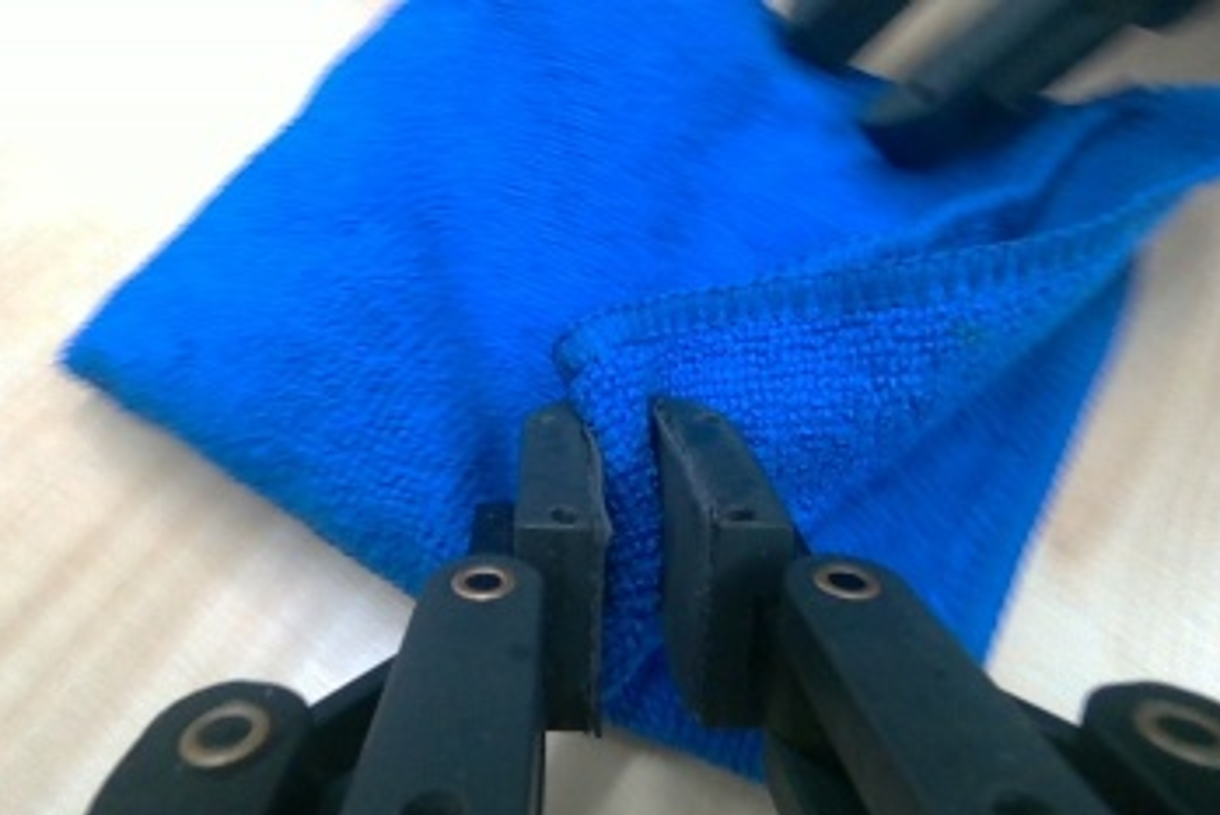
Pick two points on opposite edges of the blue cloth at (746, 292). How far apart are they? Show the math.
True size: about 14.8 cm
Opposite edges: (346, 62), (1055, 470)
Apparent size = sqrt((1055 - 346)^2 + (470 - 62)^2) = 818 px
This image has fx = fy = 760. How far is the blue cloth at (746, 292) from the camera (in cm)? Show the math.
Distance from the camera = focal length * true size / apparent size = 760 * 14.8 / 818 = 13.8 cm
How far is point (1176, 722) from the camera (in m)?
0.055
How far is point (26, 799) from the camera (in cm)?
10.5
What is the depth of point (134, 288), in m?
0.110
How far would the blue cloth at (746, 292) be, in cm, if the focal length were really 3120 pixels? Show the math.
Distance from the camera = focal length * true size / apparent size = 3120 * 14.8 / 818 = 56.4 cm
